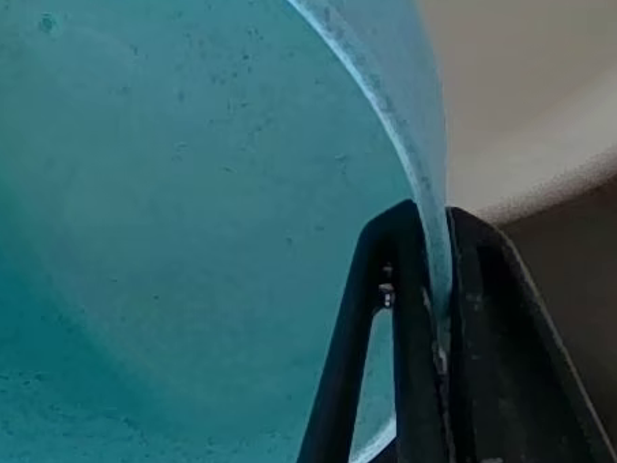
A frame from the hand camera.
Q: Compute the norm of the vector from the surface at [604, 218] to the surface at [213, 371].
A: approximately 3.2 in
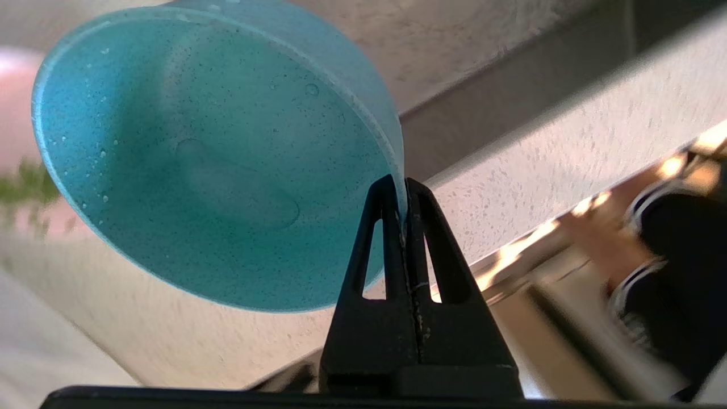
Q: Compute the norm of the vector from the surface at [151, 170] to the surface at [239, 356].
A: approximately 11.3 in
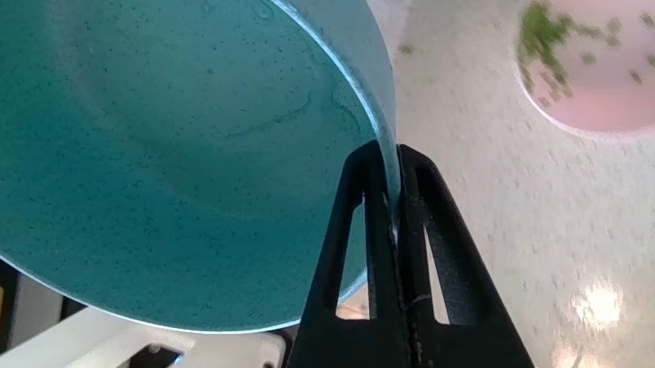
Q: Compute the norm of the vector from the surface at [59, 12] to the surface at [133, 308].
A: approximately 3.4 in
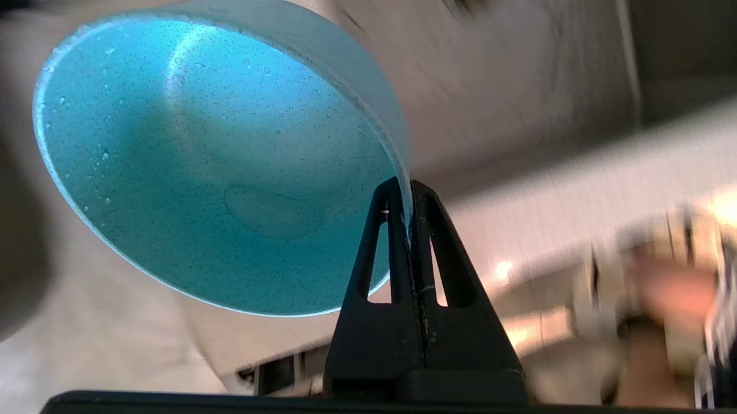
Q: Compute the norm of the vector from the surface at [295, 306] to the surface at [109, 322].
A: approximately 14.1 in
